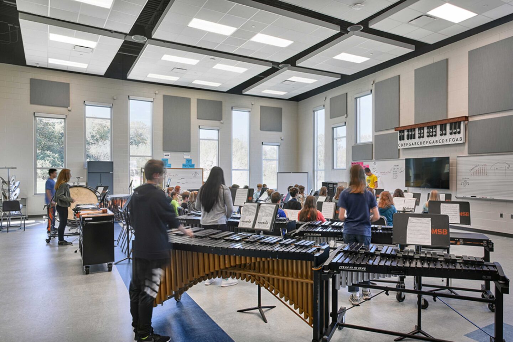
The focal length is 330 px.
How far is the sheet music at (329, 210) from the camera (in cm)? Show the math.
Endpoints: (328, 202), (328, 219)
Real size ≈ 27.7 cm
Apparent size = 219 - 202 = 17 px
Depth = focal length × real size / apparent size = 330 × 27.7 / 17 = 537.7 cm
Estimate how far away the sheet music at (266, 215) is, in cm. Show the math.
Endpoints: (270, 203), (263, 231)
Real size ≈ 31.0 cm
Apparent size = √((270 - 263)² + (231 - 203)²) = 29 px
Depth = focal length × real size / apparent size = 330 × 31.0 / 29 = 352.8 cm
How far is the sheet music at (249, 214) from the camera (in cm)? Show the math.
Endpoints: (250, 202), (246, 228)
Real size ≈ 29.5 cm
Apparent size = √((250 - 246)² + (228 - 202)²) = 26 px
Depth = focal length × real size / apparent size = 330 × 29.5 / 26 = 374.4 cm
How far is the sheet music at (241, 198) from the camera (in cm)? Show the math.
Endpoints: (241, 188), (241, 206)
Real size ≈ 30.7 cm
Apparent size = 206 - 188 = 18 px
Depth = focal length × real size / apparent size = 330 × 30.7 / 18 = 562.8 cm
